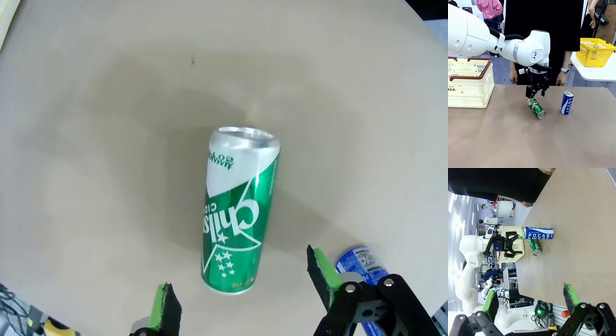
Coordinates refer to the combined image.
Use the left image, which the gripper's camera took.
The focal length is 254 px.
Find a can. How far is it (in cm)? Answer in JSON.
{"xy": [238, 210], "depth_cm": 17.7}
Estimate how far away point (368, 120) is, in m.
0.21
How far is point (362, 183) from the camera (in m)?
0.24
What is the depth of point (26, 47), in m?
0.16
